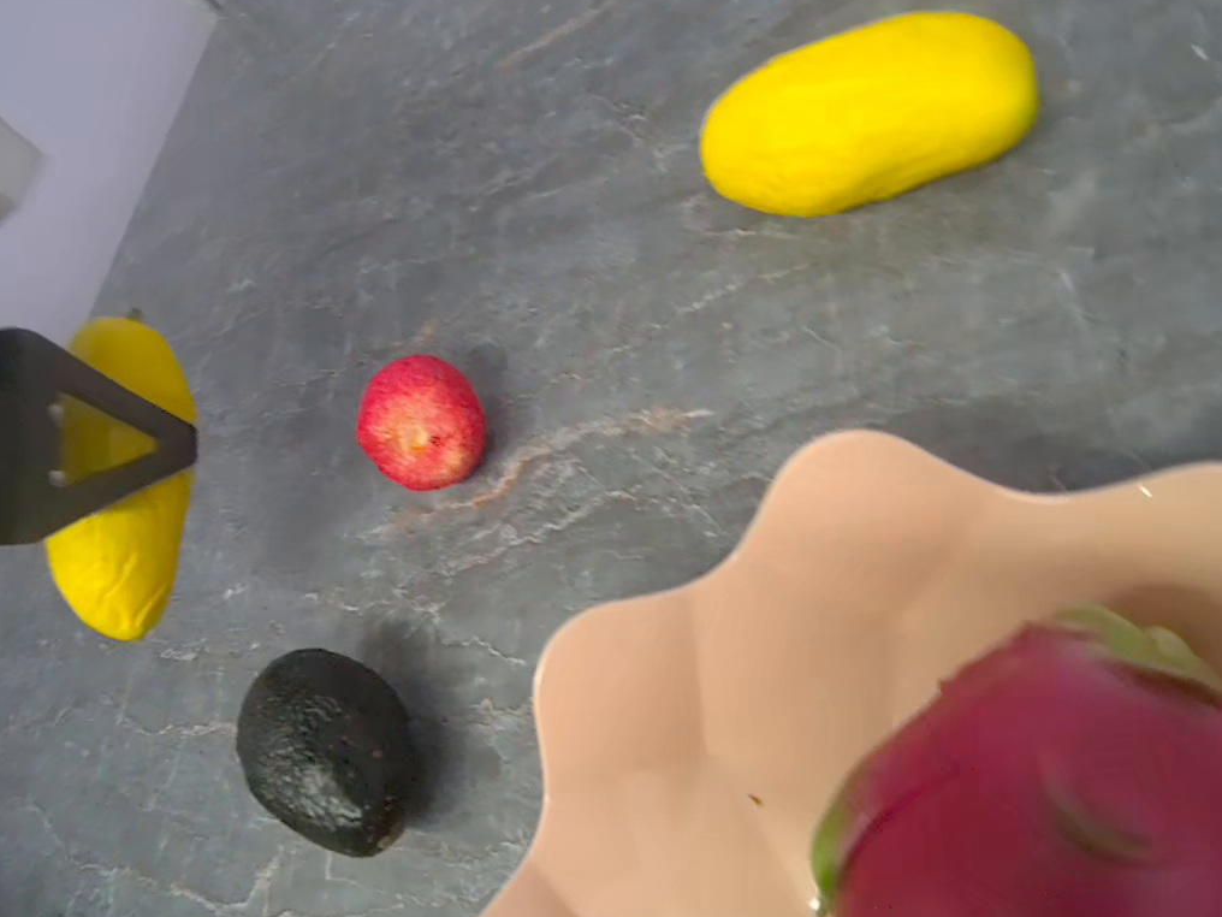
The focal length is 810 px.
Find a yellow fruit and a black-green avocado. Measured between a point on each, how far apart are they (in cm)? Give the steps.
Yellow fruit: pixel (909, 98), depth ≈ 27.4 cm
Black-green avocado: pixel (332, 765), depth ≈ 29.8 cm
Difference across the image ≈ 29.9 cm
Depth difference = 29.8 - 27.4 = 2.4 cm
Straight-line distance = √(difference across the image² + depth difference²) = √(29.9² + 2.4²) = 30.0 cm
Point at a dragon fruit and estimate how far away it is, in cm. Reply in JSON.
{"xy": [1078, 810], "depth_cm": 14.1}
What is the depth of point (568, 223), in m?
0.406
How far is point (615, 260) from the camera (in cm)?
38.1
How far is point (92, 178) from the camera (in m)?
0.716
